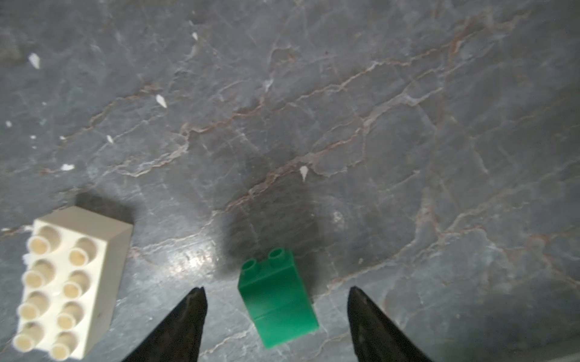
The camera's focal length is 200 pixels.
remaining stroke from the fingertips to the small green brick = 0.2 inches
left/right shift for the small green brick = 0.2 inches to the left
